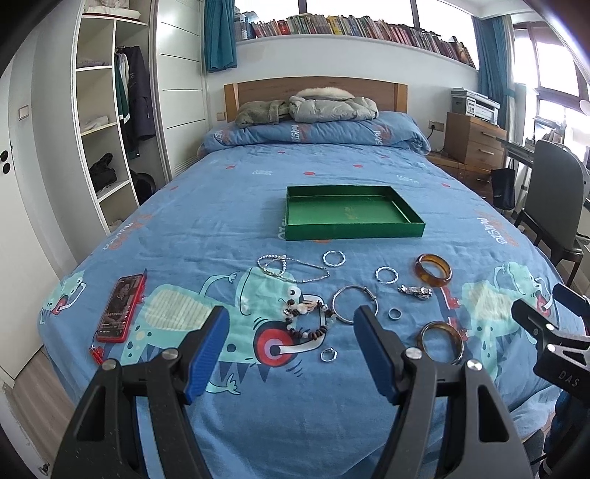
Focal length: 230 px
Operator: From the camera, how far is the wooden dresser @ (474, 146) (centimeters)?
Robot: around 125.6 centimeters
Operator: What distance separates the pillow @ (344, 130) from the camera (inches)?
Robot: around 50.4 inches
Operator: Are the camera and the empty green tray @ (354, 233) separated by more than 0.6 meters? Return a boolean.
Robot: false
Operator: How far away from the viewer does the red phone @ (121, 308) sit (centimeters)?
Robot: around 31.8 centimeters
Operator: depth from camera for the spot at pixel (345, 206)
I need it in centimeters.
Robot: around 56.2 centimeters
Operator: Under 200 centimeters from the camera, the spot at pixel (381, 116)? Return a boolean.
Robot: true
